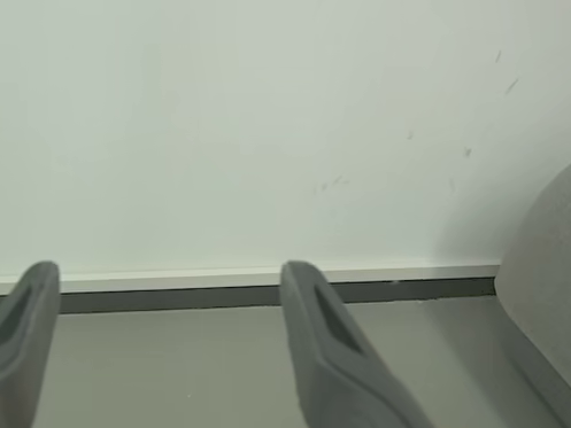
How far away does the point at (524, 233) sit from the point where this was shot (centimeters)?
It's roughly 74.5 centimeters from the lens.
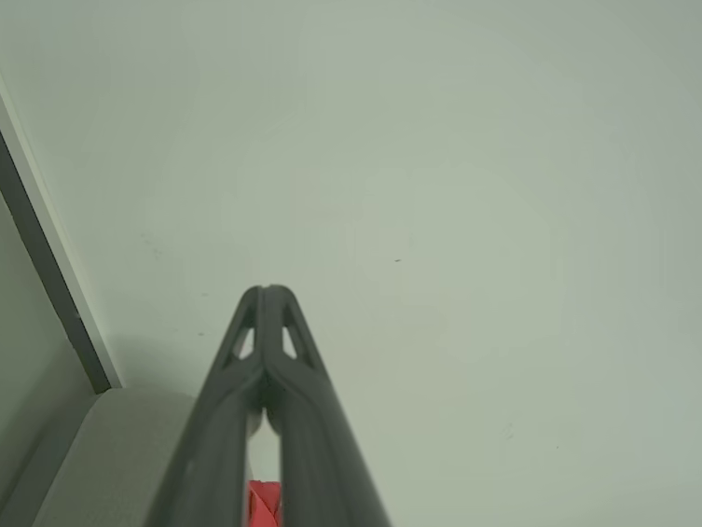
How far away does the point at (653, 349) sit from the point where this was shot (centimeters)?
It's roughly 76.7 centimeters from the lens.
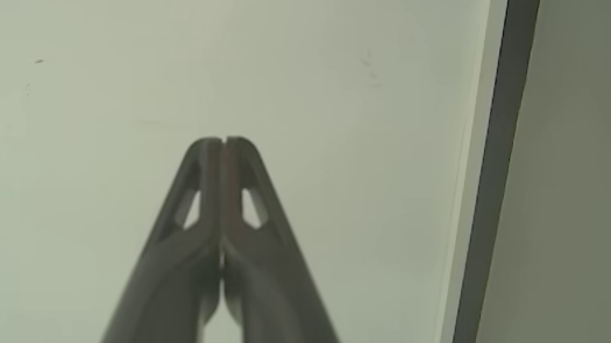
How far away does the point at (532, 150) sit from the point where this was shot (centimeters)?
It's roughly 73.2 centimeters from the lens.
